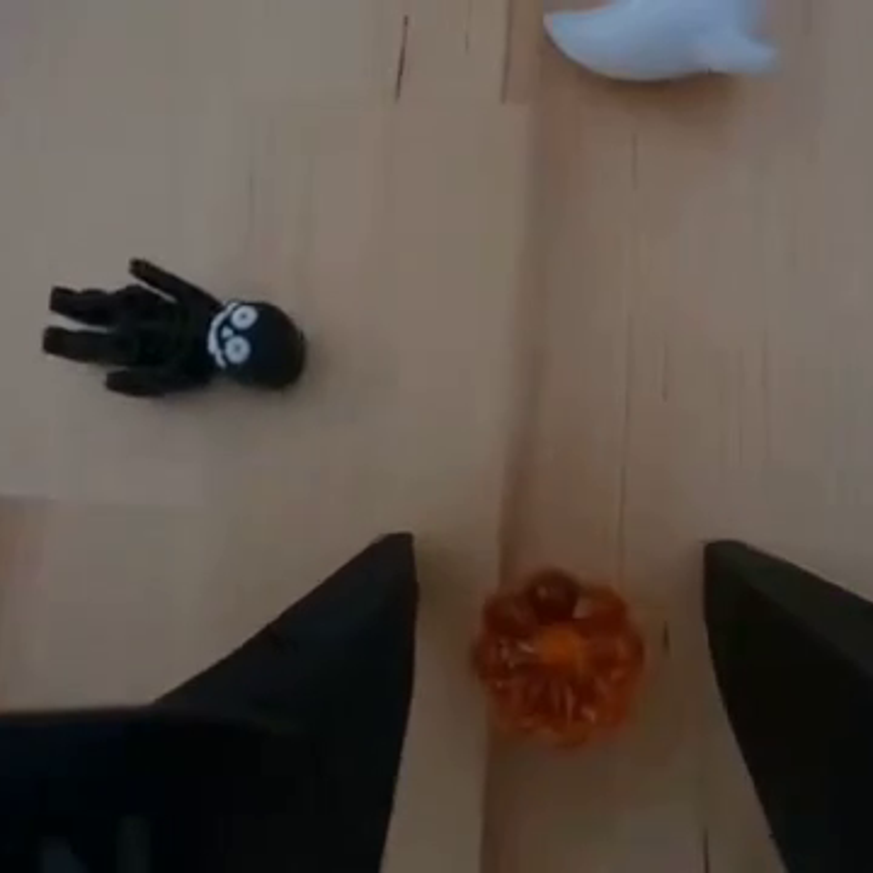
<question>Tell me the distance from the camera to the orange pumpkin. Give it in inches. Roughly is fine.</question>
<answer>4</answer>
